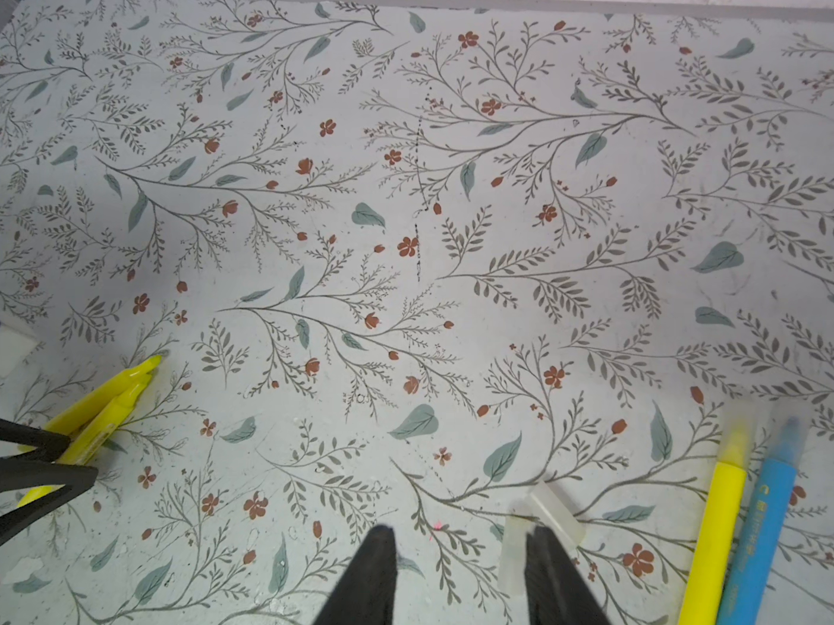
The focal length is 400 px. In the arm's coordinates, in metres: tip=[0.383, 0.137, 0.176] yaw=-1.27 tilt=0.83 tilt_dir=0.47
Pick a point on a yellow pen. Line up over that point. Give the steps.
Yellow pen: pixel (117, 409)
Where the gripper would land: (510, 510)
Error right in the picture ≈ -0.295 m
Error up in the picture ≈ 0.060 m
Picture right, in the arm's axes = (cos(yaw), sin(yaw)) = (cos(-1.27), sin(-1.27)) = (0.296, -0.955)
Picture up, in the arm's axes = (-sin(yaw), cos(yaw)) = (0.955, 0.296)
Move = error right × picture right + error up × picture up = -0.295 × (0.296, -0.955) + 0.060 × (0.955, 0.296) = (-0.030, 0.299) m
Target = tip + move = (0.383, 0.137) + (-0.030, 0.299) = (0.353, 0.436) m
Length of the move = √((-0.030)² + 0.299²) = 0.301 m
Already lined up (within 0.02 m)? 0.301 ≥ 0.02, so no
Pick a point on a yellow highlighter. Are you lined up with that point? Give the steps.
Yellow highlighter: pixel (720, 515)
Where the gripper would land: (510, 510)
Error right in the picture ≈ 0.115 m
Error up in the picture ≈ 0.000 m
Picture right, in the arm's axes = (cos(yaw), sin(yaw)) = (cos(-1.27), sin(-1.27)) = (0.296, -0.955)
Picture up, in the arm's axes = (-sin(yaw), cos(yaw)) = (0.955, 0.296)
Move = error right × picture right + error up × picture up = 0.115 × (0.296, -0.955) + 0.000 × (0.955, 0.296) = (0.034, -0.110) m
Target = tip + move = (0.383, 0.137) + (0.034, -0.110) = (0.417, 0.027) m
Length of the move = √(0.034² + (-0.110)²) = 0.115 m
Lined up (within 0.02 m)? 0.115 ≥ 0.02, so no
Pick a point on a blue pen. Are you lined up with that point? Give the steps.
Blue pen: pixel (748, 577)
Where the gripper would land: (510, 510)
Error right in the picture ≈ 0.123 m
Error up in the picture ≈ -0.028 m
Picture right, in the arm's axes = (cos(yaw), sin(yaw)) = (cos(-1.27), sin(-1.27)) = (0.296, -0.955)
Picture up, in the arm's axes = (-sin(yaw), cos(yaw)) = (0.955, 0.296)
Move = error right × picture right + error up × picture up = 0.123 × (0.296, -0.955) + (-0.028) × (0.955, 0.296) = (0.010, -0.126) m
Target = tip + move = (0.383, 0.137) + (0.010, -0.126) = (0.393, 0.011) m
Length of the move = √(0.010² + (-0.126)²) = 0.126 m
Lined up (within 0.02 m)? 0.126 ≥ 0.02, so no
